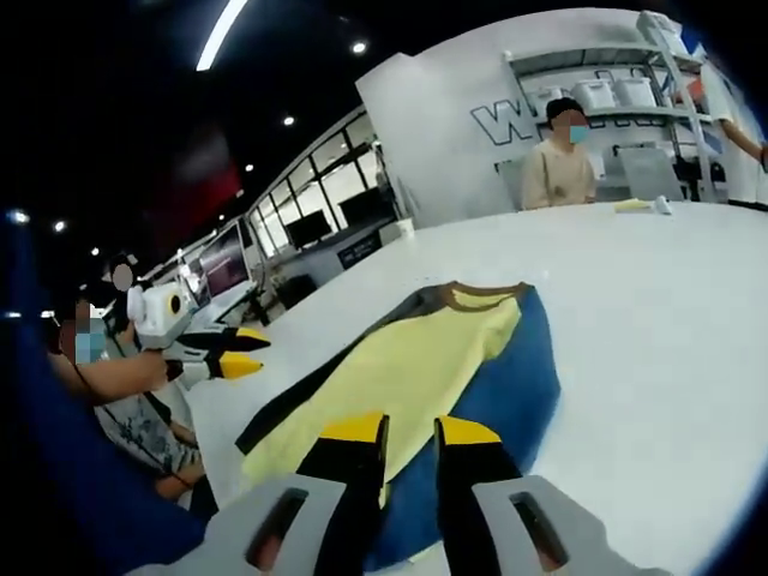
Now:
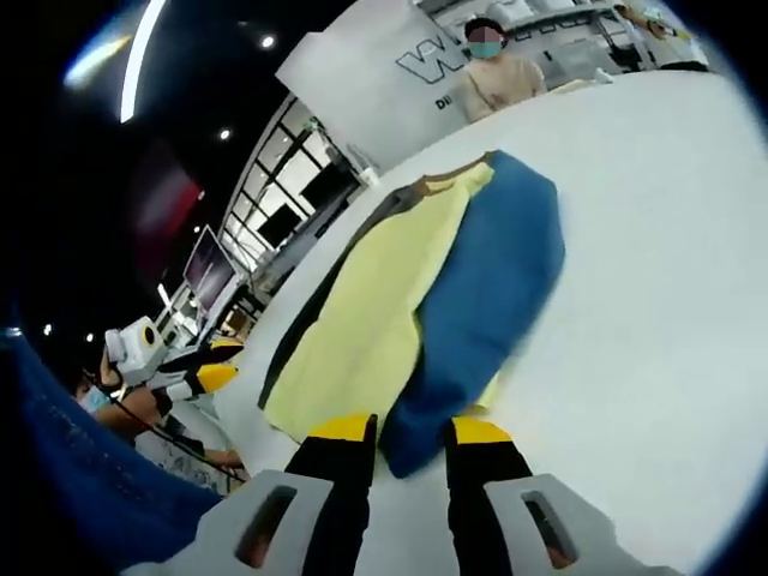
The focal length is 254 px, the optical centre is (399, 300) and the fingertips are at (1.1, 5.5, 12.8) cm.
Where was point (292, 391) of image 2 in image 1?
[277, 454]
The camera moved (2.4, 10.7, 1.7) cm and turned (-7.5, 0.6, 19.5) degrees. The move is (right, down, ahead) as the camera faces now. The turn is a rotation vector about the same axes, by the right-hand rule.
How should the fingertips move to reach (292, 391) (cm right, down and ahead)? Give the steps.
Match in image 1: (277, 454)
Lens distortion: too large to triangulate
Depth ≈ 24.1 cm
Right of the camera ≈ -11.4 cm
Down from the camera ≈ 9.7 cm
Offset = (right, down, depth) − fingertips = (-11.4, 9.7, 24.1) − (1.1, 5.5, 12.8) = (-12.5, 4.2, 11.3) cm
Between the fingers? no
